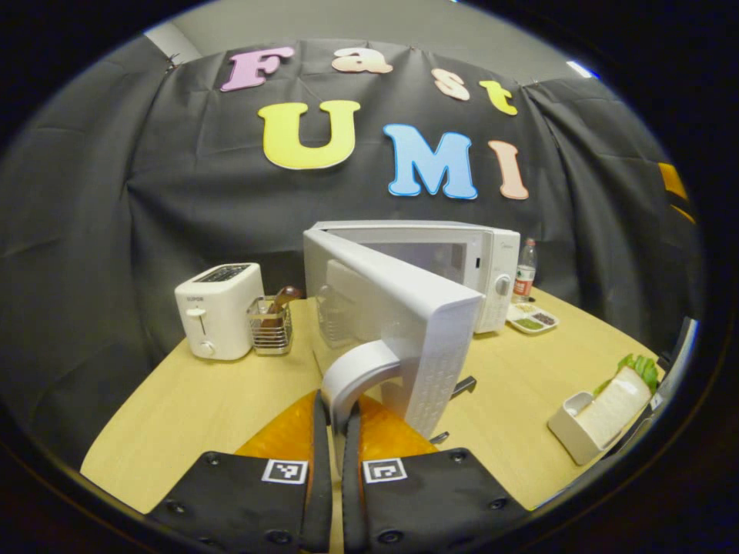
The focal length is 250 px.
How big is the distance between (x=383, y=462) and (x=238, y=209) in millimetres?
779

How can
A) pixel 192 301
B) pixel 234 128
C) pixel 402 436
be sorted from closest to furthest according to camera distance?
pixel 402 436
pixel 192 301
pixel 234 128

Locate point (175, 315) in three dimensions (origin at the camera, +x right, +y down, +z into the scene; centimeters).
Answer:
(-68.4, 15.5, 66.7)

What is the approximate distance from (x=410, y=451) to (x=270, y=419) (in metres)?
0.304

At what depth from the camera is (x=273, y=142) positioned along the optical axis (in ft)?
2.090

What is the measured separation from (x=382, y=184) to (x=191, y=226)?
64.6 centimetres

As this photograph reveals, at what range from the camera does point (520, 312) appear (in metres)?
0.642

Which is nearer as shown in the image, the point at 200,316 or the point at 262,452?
the point at 262,452

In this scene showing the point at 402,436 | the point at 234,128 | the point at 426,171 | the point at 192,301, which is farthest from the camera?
the point at 426,171

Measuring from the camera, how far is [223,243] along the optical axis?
2.176ft

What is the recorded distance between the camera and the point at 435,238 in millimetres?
432

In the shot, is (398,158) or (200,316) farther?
(398,158)

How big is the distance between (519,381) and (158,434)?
2.024 feet

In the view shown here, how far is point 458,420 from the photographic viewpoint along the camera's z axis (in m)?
0.289

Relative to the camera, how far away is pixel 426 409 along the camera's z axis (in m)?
0.122

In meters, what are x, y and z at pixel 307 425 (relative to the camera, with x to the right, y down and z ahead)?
(-0.027, 0.081, 0.096)

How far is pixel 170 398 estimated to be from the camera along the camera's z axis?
10.66 inches

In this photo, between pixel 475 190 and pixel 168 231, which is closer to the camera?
pixel 168 231

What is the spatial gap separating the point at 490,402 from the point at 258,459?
38.6cm

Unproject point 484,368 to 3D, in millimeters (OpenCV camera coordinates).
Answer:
(231, 197, 415)

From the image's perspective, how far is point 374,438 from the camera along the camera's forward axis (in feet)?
0.290

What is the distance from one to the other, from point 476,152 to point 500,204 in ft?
0.850

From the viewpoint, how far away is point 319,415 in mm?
107
